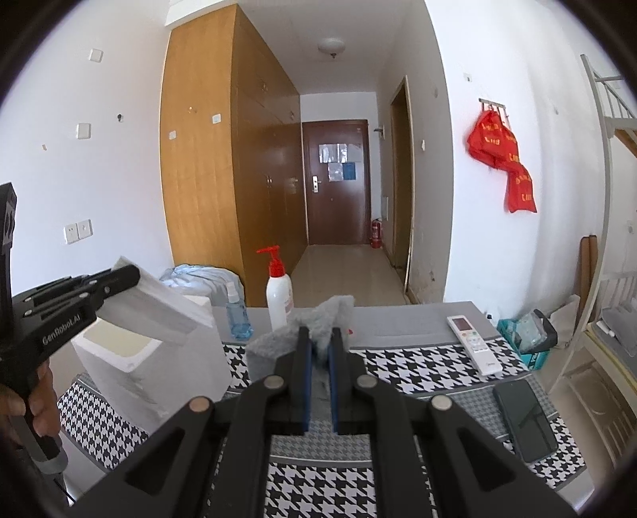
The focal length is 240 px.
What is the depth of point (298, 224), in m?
3.373
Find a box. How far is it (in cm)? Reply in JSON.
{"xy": [159, 367], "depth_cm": 21.2}
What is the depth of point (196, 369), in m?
0.278
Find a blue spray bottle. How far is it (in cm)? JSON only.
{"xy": [237, 317], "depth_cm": 47.8}
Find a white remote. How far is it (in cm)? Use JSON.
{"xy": [474, 345], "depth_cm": 38.3}
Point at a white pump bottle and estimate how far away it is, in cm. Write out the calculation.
Pixel: (279, 295)
Edges: (266, 289), (292, 284)
Apparent size = √((292 - 266)² + (289 - 284)²) = 26 px
Real size ≈ 4.8 cm
Depth = focal length · real size / apparent size = 240 · 4.8 / 26 = 44.3 cm
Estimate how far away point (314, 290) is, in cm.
247.0
